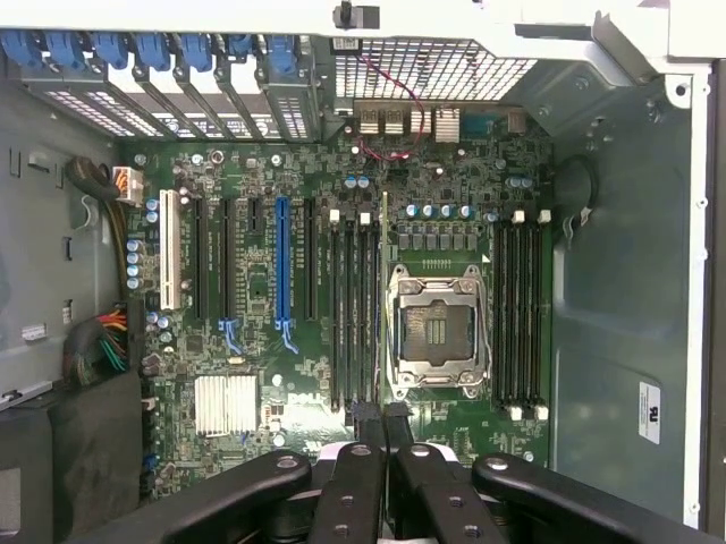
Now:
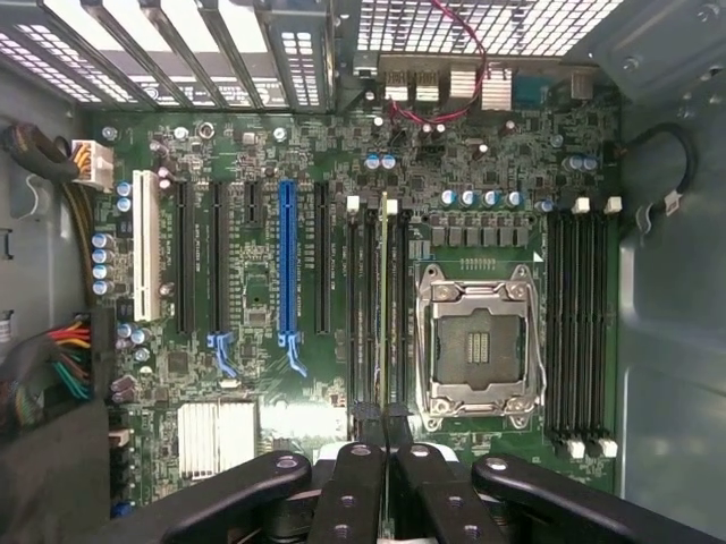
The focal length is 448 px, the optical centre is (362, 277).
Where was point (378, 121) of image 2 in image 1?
[355, 150]
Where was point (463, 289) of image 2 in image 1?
[424, 284]
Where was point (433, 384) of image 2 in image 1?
[400, 361]
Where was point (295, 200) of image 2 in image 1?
[288, 212]
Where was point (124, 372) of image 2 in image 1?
[151, 351]
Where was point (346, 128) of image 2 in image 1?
[330, 155]
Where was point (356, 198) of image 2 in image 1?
[337, 212]
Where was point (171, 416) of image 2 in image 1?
[189, 386]
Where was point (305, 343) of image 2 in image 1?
[297, 328]
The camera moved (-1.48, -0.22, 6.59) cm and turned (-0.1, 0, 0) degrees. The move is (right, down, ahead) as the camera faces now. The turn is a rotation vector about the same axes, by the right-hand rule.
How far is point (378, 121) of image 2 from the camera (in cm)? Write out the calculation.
Same point in image 1: (355, 150)
Lens distortion: small
Corrected for the turn = (355, 150) rotated by (0.1, 0, 0) degrees = (355, 149)
Parallax in y = 149 - 121 = 28 px
Pixels from centre = 149 - 277 = -128 px
Depth = (focal length × move down - pixels from centre × move ahead) / parallax = (448 × (-0.22) - (-128) × 6.59) / 28 = (-98.56 - (-843.52)) / 28 = 744.96 / 28 = 26.6 cm
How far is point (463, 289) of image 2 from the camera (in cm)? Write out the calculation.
Same point in image 1: (424, 284)
Lens distortion: small
Corrected for the turn = (424, 284) rotated by (0.1, 0, 0) degrees = (424, 283)
Parallax in x = 424 - 463 = -39 px
Pixels from centre = 424 - 362 = 62 px
Depth = (focal length × move right - pixels from centre × move ahead) / parallax = (448 × (-1.48) - 62 × 6.59) / (-39) = (-663.04 - 408.58) / (-39) = -1071.62 / (-39) = 27.5 cm
